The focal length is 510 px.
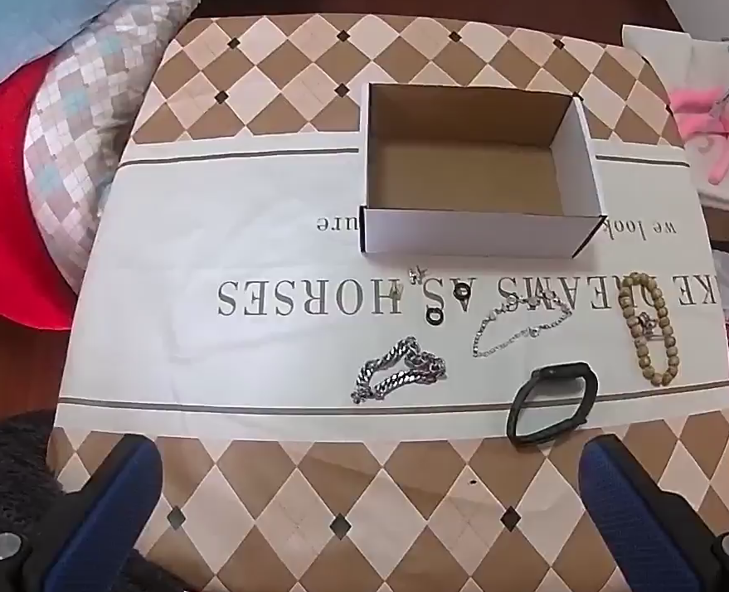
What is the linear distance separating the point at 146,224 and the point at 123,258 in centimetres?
3.6

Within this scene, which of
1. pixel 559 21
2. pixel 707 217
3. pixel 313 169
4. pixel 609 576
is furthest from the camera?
pixel 559 21

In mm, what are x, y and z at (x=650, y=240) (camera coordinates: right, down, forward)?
(260, -50, 409)

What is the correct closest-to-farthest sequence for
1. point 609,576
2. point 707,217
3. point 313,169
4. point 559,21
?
point 609,576 < point 313,169 < point 707,217 < point 559,21

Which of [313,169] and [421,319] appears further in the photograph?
[313,169]

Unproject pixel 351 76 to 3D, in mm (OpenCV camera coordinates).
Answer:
(-13, -218, 474)

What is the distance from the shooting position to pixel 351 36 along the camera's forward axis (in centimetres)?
49.7

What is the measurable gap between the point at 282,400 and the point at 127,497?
27.5 cm

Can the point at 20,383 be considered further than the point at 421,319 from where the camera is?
Yes

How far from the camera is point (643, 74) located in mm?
486

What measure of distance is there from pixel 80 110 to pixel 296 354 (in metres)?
0.35

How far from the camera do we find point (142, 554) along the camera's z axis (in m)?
0.32

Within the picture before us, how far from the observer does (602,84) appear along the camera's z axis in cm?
47.6

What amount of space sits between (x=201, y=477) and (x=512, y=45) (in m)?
0.52

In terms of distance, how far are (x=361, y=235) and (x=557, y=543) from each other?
0.896 ft

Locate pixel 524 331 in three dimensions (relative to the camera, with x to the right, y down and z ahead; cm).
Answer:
(12.3, 2.7, 37.8)

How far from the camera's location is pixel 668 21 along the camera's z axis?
1096mm

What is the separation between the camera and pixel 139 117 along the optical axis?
46.5cm

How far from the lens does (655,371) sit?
1.198ft

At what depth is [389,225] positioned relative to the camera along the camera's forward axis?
36.0 cm

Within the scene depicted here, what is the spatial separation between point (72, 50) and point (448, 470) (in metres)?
0.57

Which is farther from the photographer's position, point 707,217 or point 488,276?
point 707,217

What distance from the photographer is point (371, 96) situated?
392 mm
